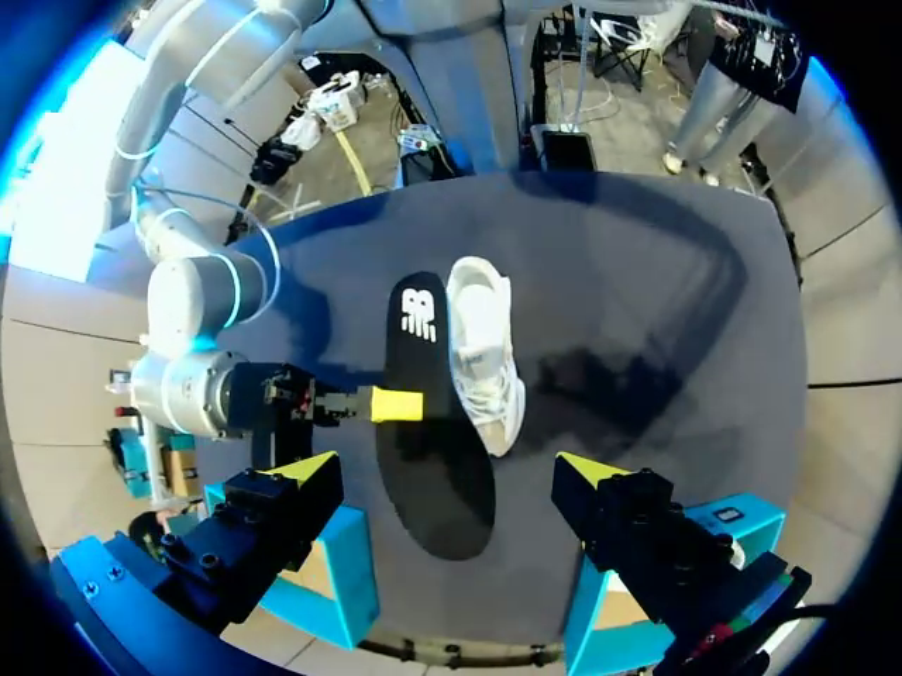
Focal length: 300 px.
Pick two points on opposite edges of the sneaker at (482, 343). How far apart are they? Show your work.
True span ~ 27.4 cm
Edge pixels: (471, 257), (498, 457)
Span in the image = sqrt((498 - 471)**2 + (457 - 257)**2) = 202 px
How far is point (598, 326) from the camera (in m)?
0.434
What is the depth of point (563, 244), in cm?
46.2
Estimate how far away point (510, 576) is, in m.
0.410
